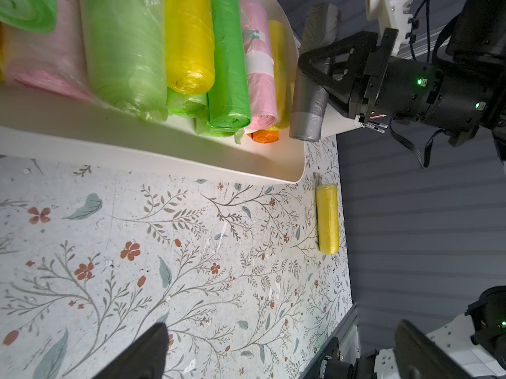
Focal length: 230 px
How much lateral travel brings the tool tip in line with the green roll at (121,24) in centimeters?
Roughly 9.8 centimetres to the left for the green roll at (121,24).

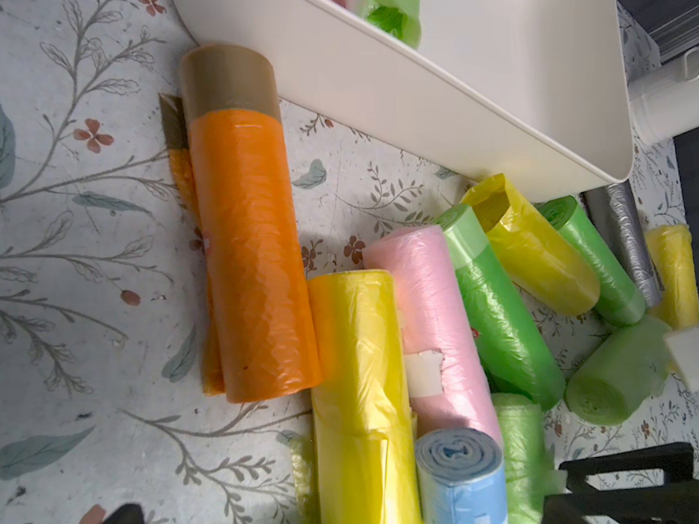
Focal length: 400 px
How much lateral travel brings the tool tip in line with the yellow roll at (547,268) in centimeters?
Roughly 15.5 centimetres to the right for the yellow roll at (547,268).

